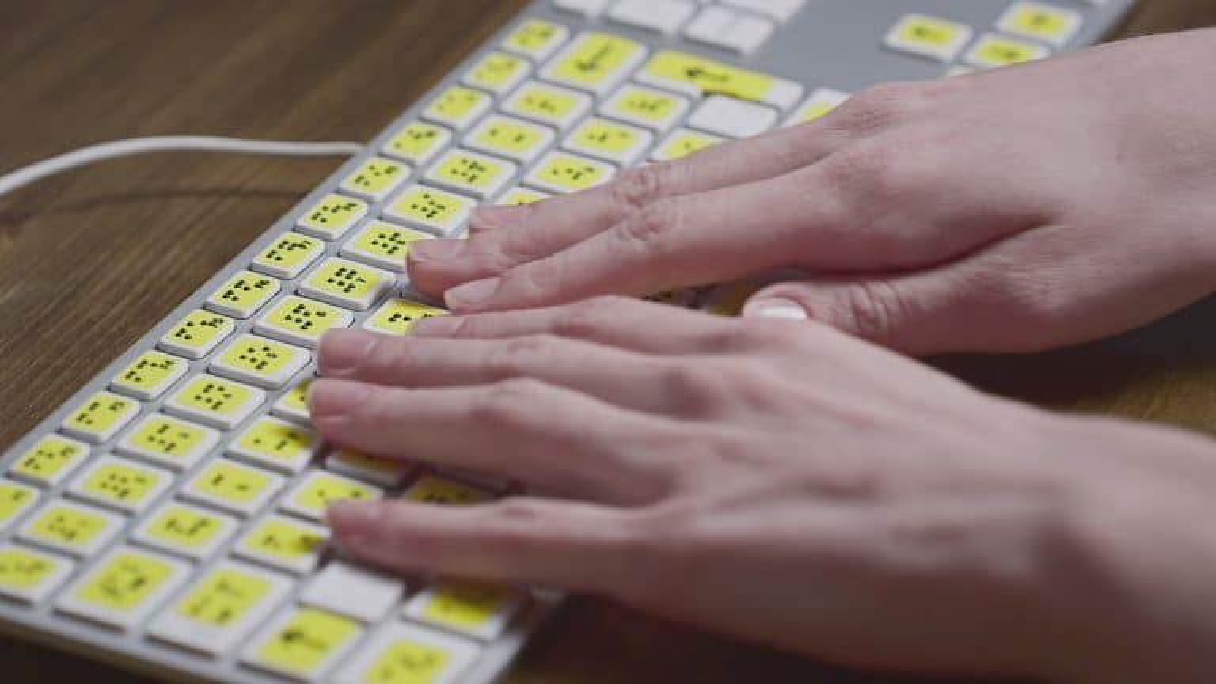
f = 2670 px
> Distance from camera: which is greater, the keyboard key near column 718, row 79 or the white key near column 220, row 608?
The keyboard key.
> Could you estimate how far the yellow key cap near column 304, row 643 is from the camera in millimeters?
409 millimeters.
> What's the depth of point column 1064, row 586 in this frame in millimeters?
388 millimeters.
> Point column 426, row 586 is how far from the camera in millimeters?
421 millimeters.
> I'd like the distance from the camera to point column 540, row 379. [millimeters]
440 millimeters.
